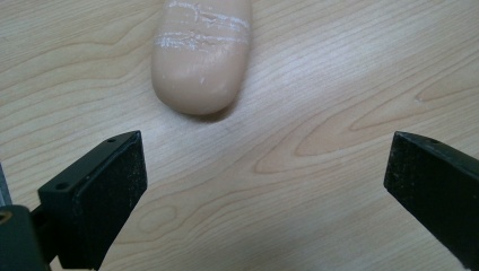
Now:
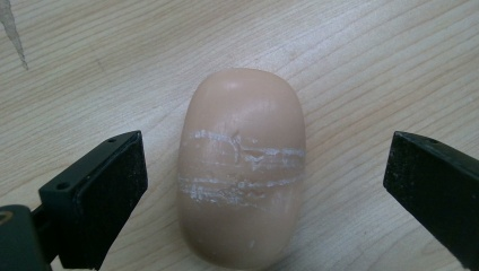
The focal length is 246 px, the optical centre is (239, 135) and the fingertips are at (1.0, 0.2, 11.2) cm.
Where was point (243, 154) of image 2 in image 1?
[201, 16]
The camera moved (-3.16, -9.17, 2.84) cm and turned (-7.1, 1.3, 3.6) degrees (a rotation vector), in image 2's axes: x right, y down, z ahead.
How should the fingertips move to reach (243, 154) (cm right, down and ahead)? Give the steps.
Same point in image 1: (201, 16)
Lens distortion: small
With the camera's turn undone = (201, 16) rotated by (7.1, -1.3, -3.6) degrees = (183, -22)
Parallax in y = -22 - 154 = -176 px
Pixels from centre = -22 - 135 = -157 px
Depth = (focal length * move down - pixels from centre * move ahead) / parallax = (246 * (-9.17) - (-157) * 2.84) / (-176) = (-2255.82 - (-445.88)) / (-176) = -1809.94 / (-176) = 10.3 cm
Right of the camera = (x - centre x) * depth / focal length = (243 - 239) * 10.3 / 246 = 0.2 cm
Down from the camera = (y - centre y) * depth / focal length = (154 - 135) * 10.3 / 246 = 0.8 cm
Offset = (right, down, depth) - fingertips = (0.2, 0.8, 10.3) - (1.0, 0.2, 11.2) = (-0.8, 0.6, -0.9) cm
Between the fingers? yes
